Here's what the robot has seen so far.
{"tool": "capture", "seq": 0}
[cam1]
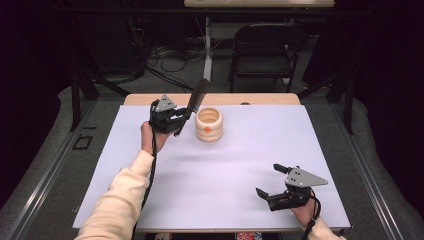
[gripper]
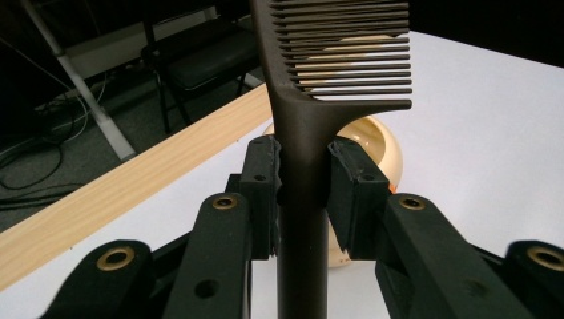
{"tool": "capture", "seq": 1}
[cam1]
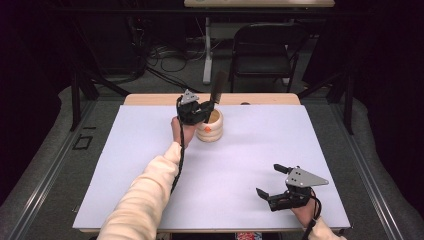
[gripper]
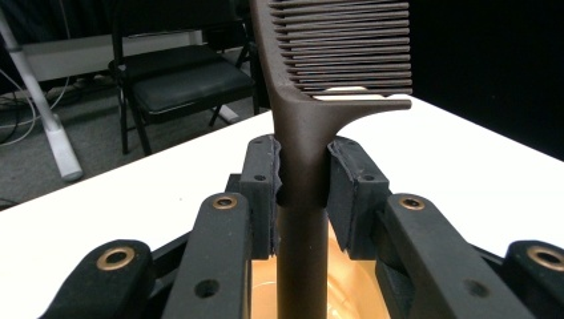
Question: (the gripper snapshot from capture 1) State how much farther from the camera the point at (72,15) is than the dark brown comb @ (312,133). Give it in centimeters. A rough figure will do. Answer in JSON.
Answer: {"answer_cm": 125}

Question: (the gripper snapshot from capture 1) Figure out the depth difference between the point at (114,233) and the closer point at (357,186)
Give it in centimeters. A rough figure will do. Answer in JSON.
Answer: {"answer_cm": 15}

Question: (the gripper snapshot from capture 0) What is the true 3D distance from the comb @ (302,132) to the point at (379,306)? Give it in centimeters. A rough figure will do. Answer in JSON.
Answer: {"answer_cm": 17}

